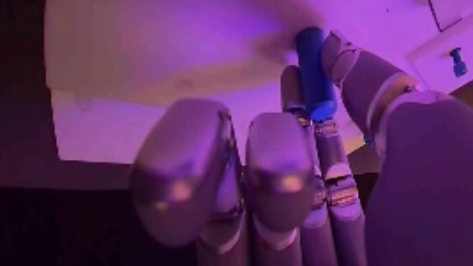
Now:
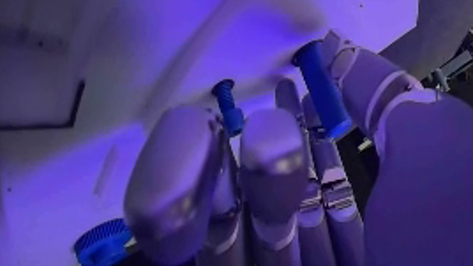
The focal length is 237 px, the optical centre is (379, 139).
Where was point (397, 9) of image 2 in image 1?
out of view
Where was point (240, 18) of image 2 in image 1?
out of view
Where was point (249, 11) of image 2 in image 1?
out of view
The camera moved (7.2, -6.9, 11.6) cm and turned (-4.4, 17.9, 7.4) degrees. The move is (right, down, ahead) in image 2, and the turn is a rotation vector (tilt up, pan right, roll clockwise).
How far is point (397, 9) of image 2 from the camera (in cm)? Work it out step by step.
Match in image 1: out of view, so can't triangulate
Depth by eye ≈ 17.5 cm
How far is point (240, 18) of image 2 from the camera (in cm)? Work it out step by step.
Match in image 1: out of view, so can't triangulate
Depth by eye ≈ 7.9 cm
